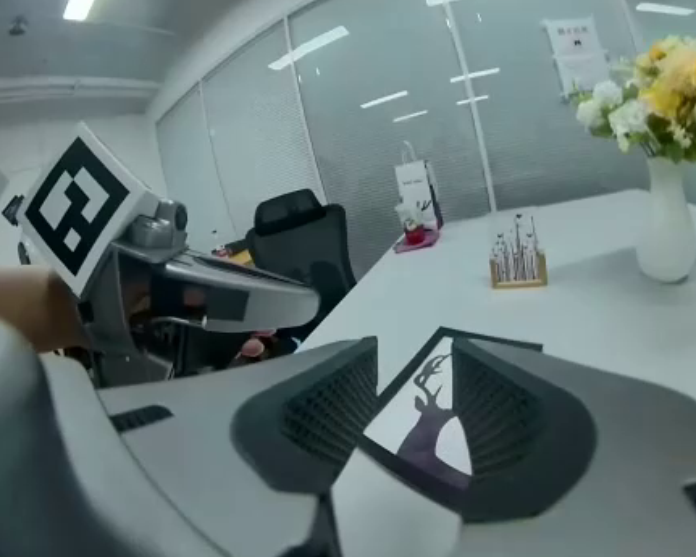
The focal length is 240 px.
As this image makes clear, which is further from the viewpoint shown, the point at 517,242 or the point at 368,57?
the point at 368,57

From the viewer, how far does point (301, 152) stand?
1.667 meters

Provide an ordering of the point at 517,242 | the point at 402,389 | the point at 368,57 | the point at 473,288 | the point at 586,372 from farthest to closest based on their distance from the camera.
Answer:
the point at 368,57 → the point at 473,288 → the point at 517,242 → the point at 402,389 → the point at 586,372

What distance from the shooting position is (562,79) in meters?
0.687

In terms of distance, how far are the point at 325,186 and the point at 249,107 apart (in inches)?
39.64

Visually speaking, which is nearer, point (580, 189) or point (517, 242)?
point (517, 242)

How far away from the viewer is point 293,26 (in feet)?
4.153

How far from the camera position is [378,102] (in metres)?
1.265

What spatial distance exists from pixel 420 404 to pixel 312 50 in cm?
203.8

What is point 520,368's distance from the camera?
67mm

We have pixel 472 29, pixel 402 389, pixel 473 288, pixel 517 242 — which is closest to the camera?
pixel 402 389

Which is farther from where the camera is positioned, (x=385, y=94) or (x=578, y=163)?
(x=385, y=94)

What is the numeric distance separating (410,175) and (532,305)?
0.658 meters

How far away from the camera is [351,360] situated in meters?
0.100

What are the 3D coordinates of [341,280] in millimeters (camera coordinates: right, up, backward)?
(-32, -8, -1212)

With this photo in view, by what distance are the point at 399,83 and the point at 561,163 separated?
1105mm

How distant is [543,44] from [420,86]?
0.789 m

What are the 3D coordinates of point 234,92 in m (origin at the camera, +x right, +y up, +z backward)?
(-1.097, 1.532, -1.748)

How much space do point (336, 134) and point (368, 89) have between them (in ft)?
1.233

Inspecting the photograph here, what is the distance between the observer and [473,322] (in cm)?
35.2

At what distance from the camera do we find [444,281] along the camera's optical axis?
50.5 cm

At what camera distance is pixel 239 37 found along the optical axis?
151.2cm

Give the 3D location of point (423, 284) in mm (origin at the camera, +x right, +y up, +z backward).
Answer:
(166, -18, -527)
